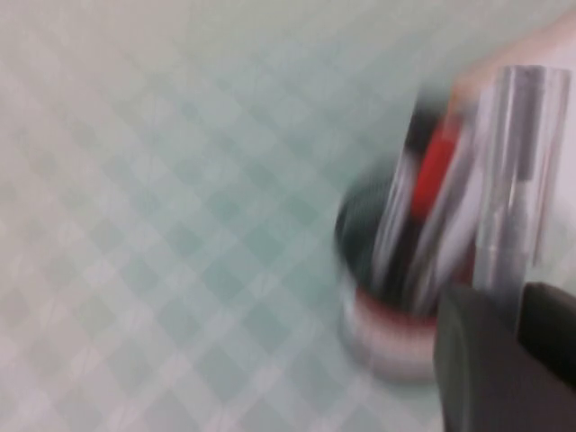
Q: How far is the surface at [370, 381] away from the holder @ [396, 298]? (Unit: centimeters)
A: 8.0 centimeters
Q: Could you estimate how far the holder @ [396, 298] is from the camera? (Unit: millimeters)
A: 304 millimeters
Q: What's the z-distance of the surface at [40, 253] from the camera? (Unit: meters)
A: 0.443 meters
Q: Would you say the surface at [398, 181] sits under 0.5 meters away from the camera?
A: Yes
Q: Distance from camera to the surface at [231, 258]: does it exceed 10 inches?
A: Yes
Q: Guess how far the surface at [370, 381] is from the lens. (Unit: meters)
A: 0.355 meters
